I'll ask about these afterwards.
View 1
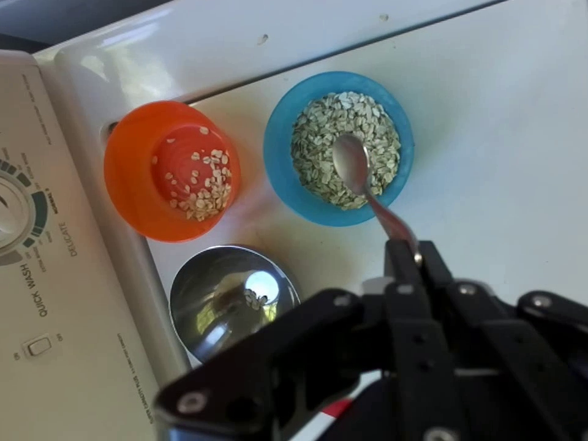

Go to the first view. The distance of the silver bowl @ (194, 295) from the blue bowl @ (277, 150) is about 6 in.
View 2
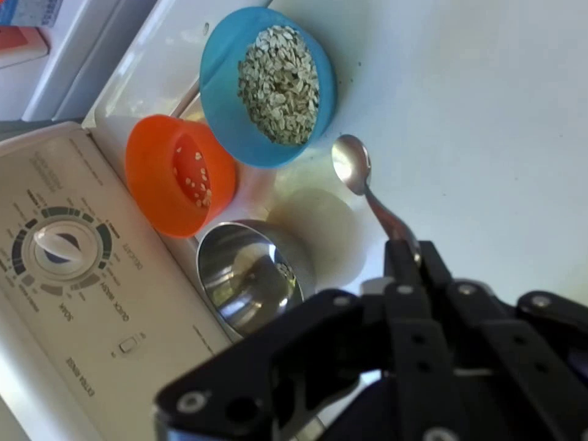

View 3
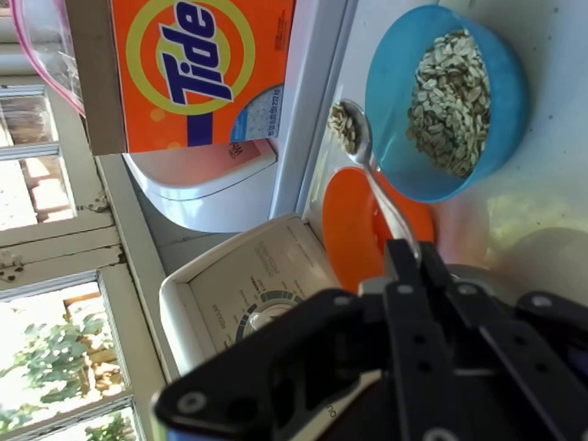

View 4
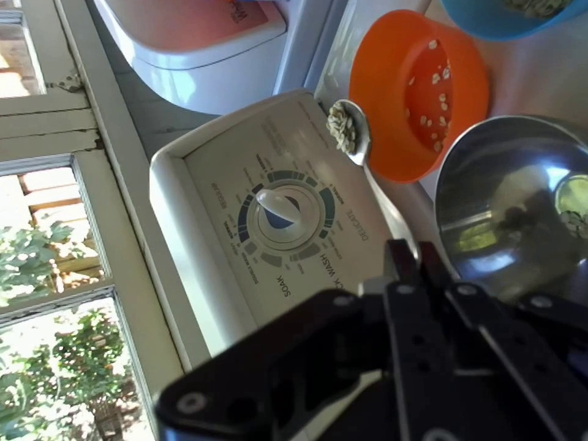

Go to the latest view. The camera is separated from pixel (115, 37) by 23 in.
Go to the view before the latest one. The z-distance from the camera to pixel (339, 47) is 20 in.
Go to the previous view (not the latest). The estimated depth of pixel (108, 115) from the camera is 19 in.
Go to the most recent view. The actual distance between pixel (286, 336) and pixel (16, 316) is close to 25 in.
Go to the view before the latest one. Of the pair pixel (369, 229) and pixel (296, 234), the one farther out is pixel (296, 234).
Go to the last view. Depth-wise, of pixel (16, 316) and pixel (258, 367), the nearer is pixel (258, 367).
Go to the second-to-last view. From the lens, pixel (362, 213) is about 17 in away.
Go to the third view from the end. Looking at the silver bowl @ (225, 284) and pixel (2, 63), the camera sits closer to the silver bowl @ (225, 284).
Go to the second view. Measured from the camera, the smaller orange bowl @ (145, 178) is 19 in away.
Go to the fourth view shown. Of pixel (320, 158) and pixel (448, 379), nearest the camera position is pixel (448, 379).
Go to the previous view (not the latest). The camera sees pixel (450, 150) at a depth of 12 in.
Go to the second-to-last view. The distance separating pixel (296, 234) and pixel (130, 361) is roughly 15 in.
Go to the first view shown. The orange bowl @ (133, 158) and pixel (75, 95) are 4 in apart.
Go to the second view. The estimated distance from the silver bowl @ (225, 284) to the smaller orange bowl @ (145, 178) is 6 in.
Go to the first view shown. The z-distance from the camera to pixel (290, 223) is 16 in.
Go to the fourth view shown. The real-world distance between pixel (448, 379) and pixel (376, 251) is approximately 12 in.
